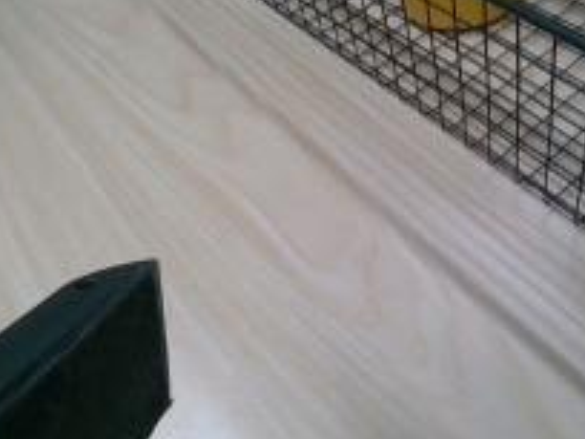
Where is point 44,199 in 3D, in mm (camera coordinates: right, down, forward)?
(-103, -8, 284)

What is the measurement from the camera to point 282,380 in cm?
20.1

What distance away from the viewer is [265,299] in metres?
0.221

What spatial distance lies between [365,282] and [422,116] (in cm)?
8.0

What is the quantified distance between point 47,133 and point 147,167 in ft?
0.208

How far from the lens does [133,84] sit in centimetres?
31.6

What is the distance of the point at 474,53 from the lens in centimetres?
26.5

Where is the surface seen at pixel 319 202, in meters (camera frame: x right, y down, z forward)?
(0.011, -0.006, 0.240)

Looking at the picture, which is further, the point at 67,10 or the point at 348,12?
the point at 67,10

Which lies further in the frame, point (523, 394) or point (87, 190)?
point (87, 190)

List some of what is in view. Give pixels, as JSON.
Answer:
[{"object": "basket wire", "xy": [531, 67]}]

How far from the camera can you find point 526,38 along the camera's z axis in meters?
0.260

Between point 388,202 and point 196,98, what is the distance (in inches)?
4.45

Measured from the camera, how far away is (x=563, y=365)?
176 mm

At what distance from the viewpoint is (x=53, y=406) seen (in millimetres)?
68

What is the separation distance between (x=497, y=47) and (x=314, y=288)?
13.5cm

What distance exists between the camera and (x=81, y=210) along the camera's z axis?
0.274m

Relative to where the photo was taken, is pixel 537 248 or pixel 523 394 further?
pixel 537 248
